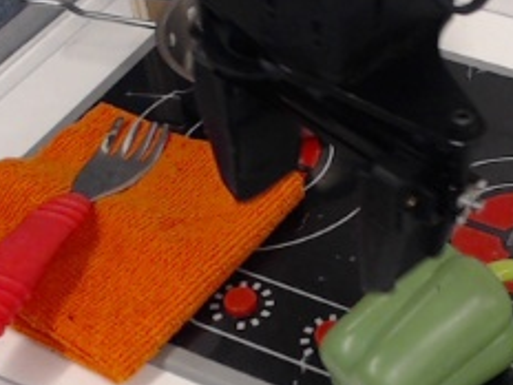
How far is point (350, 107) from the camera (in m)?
0.352
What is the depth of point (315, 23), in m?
0.322
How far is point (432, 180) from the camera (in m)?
0.335
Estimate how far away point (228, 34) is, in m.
0.361
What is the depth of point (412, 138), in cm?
33.3
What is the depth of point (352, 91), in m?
0.329
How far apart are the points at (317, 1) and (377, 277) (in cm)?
8.3
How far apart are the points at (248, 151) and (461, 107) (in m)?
0.084
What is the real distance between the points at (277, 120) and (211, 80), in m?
0.030
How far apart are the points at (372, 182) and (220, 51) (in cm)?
6.0
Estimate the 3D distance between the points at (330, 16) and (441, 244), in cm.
8.3
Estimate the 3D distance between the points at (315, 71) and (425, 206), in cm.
4.3
